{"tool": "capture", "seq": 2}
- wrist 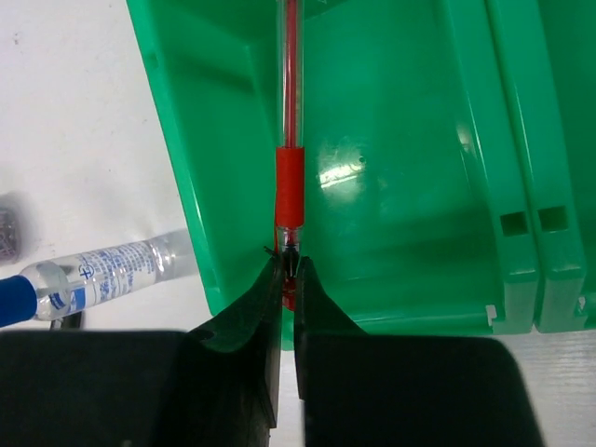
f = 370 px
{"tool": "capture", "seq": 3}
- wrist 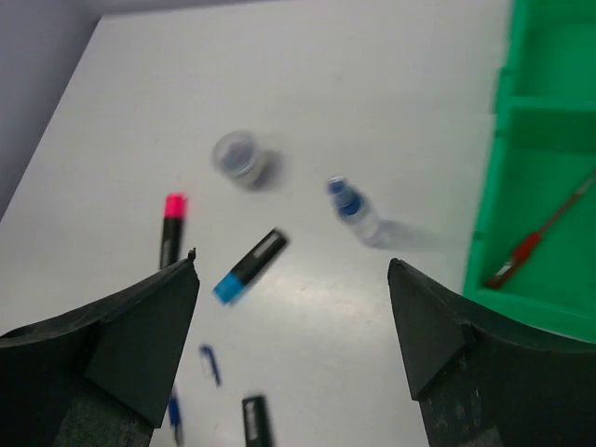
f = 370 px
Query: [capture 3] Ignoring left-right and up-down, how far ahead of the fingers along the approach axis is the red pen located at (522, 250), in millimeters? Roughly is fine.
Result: 109
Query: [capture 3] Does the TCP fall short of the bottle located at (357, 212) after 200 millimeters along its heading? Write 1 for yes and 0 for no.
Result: 0
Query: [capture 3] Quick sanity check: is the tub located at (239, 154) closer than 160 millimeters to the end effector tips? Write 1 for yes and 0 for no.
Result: 0
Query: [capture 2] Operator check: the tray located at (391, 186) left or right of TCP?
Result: right
